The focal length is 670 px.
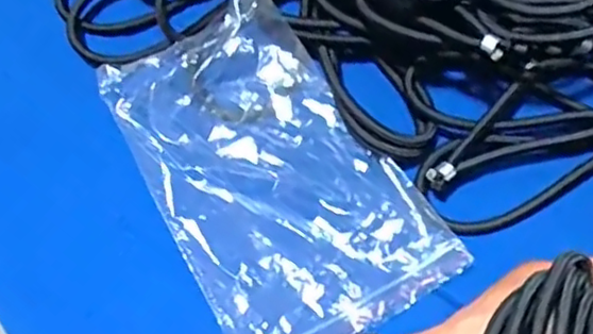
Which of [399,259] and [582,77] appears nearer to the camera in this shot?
[399,259]

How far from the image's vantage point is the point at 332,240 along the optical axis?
0.43m

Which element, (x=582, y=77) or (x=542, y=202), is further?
(x=582, y=77)

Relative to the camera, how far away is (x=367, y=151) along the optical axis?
1.487 feet

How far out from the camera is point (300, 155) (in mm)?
449

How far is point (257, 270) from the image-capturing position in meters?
0.42

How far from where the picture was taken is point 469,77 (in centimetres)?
49.9

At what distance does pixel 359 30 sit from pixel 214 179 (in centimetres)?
14.9

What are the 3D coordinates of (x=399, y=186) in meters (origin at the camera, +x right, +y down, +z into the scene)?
(0.067, 0.013, 0.442)

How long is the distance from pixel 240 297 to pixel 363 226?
91mm

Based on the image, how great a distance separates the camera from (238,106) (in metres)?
0.46

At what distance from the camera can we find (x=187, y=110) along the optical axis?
18.22 inches

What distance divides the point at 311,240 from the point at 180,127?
12.3 cm

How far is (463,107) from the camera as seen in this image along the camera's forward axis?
494 mm

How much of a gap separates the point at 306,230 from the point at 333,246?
0.065 feet

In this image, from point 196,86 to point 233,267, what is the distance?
13.2 cm

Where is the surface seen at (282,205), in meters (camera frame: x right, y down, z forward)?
(-0.010, 0.025, 0.435)

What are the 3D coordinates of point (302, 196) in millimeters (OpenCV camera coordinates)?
(4, 19, 436)

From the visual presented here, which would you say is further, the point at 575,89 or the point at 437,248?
the point at 575,89

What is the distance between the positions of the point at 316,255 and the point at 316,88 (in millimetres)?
119

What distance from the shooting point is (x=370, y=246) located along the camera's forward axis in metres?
0.43
